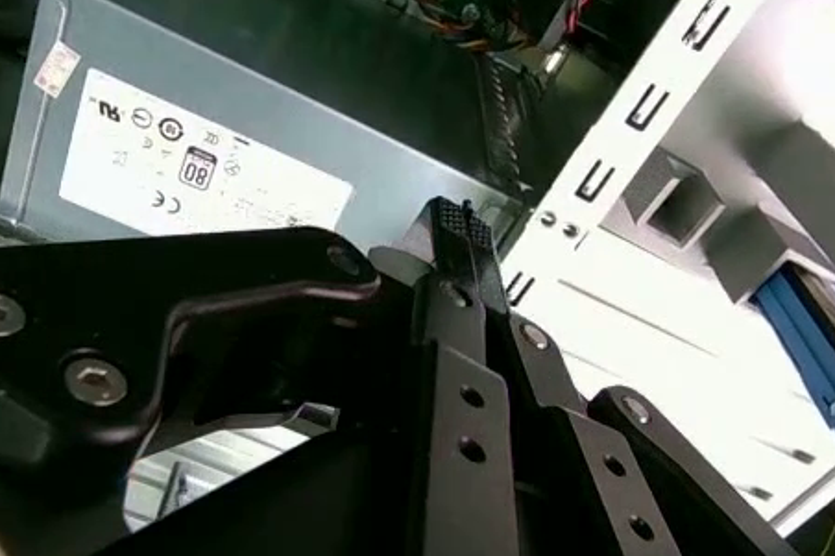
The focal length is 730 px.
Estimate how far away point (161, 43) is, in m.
0.190
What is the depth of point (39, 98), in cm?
20.0
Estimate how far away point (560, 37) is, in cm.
18.5
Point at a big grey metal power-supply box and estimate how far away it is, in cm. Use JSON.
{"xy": [213, 87], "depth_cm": 19.6}
